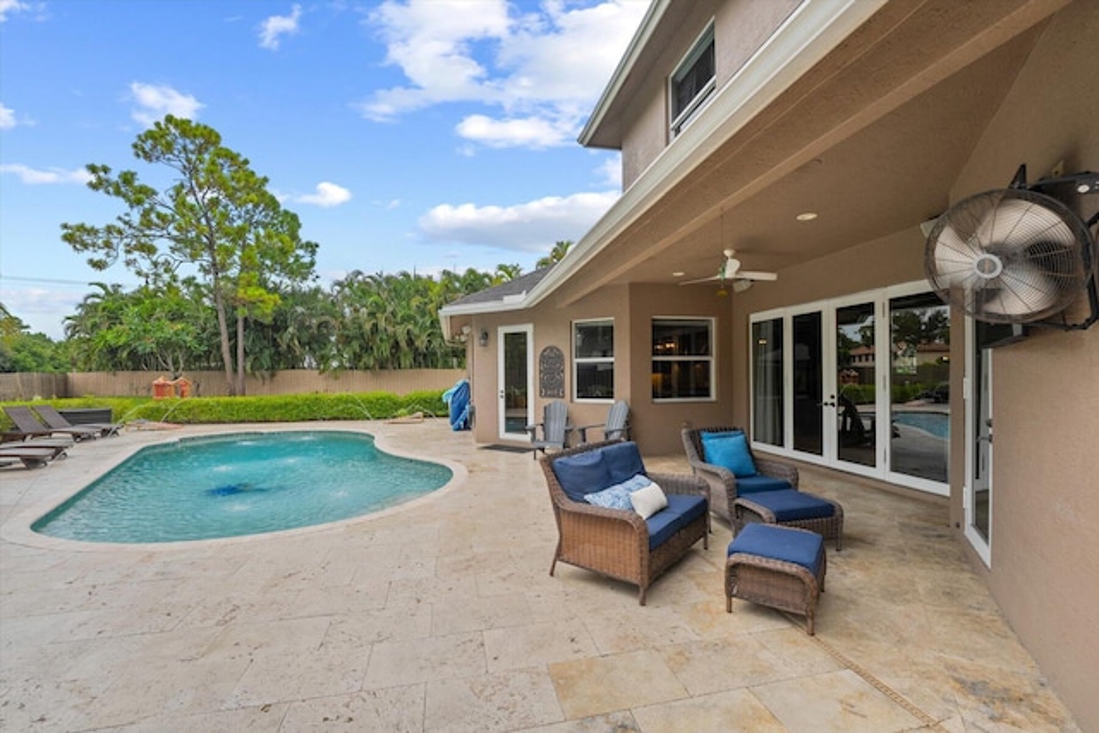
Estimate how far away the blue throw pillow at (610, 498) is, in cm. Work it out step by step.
Endpoints: (584, 497), (629, 497)
Actual size ≈ 34.6 cm
Size in the image = 629 - 584 = 45 px
Focal length ≈ 510 px
Depth = focal length × actual size / size in the image = 510 × 34.6 / 45 = 392.1 cm
